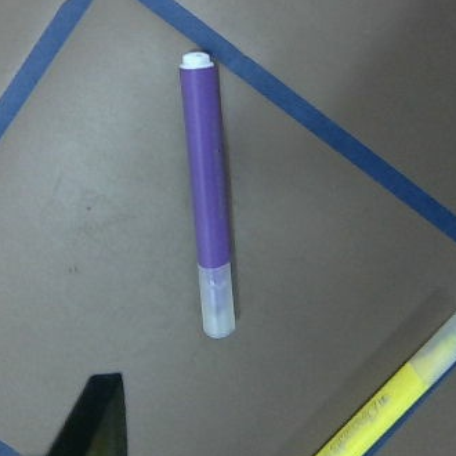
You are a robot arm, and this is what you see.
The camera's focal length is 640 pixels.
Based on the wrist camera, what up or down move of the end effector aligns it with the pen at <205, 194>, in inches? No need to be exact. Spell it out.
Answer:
one inch up
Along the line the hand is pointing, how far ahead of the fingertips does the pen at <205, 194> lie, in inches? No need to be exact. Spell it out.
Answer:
five inches
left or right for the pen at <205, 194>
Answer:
left
